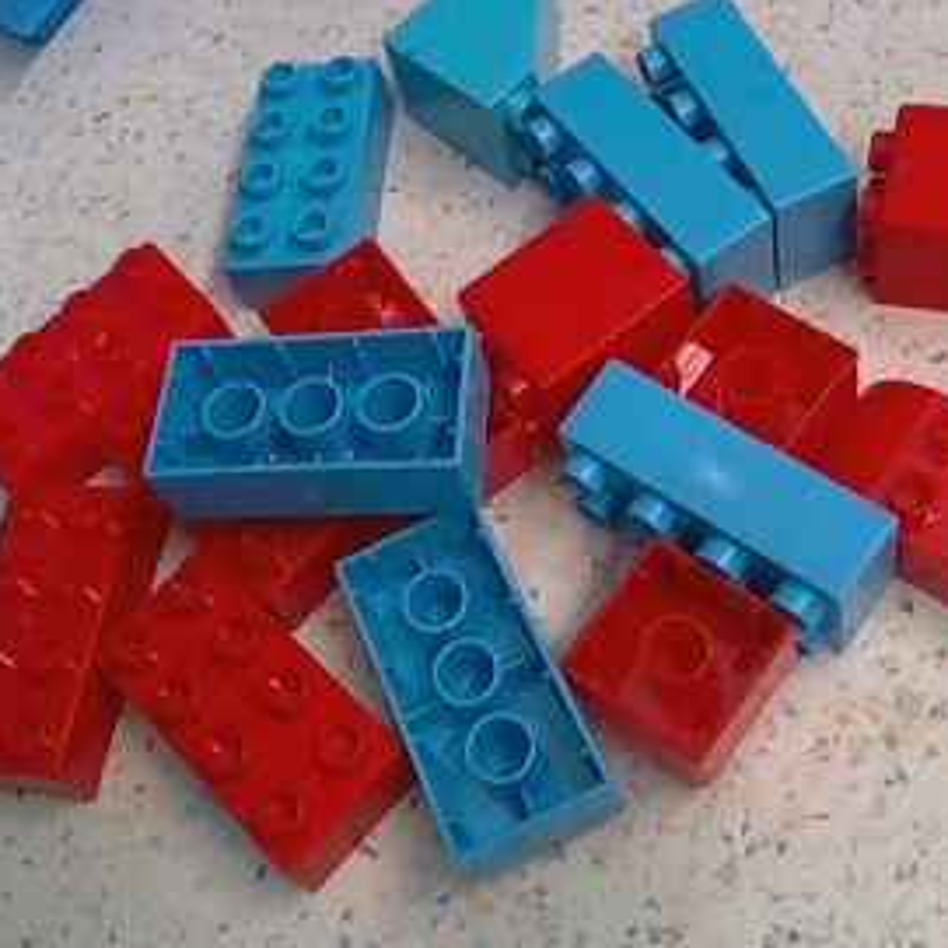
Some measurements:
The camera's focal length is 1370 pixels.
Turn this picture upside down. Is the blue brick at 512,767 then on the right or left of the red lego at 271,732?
left
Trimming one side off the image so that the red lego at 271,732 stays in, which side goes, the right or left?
right
